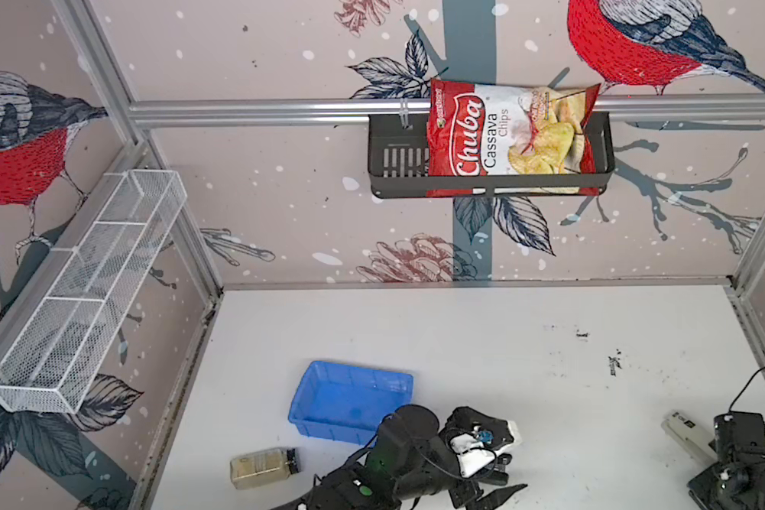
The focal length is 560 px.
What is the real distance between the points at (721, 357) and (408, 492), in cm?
75.1
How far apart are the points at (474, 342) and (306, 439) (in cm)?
37.7
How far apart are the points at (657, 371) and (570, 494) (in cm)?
32.5
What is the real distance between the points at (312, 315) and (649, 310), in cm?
73.6
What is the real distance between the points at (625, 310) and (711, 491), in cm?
48.7
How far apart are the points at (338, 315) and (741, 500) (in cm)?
86.6
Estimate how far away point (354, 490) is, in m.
0.63
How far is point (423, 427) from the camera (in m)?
0.64
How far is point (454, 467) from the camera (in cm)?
70.8
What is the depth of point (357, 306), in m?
1.22
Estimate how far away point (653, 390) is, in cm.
105.4
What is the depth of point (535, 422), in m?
1.02
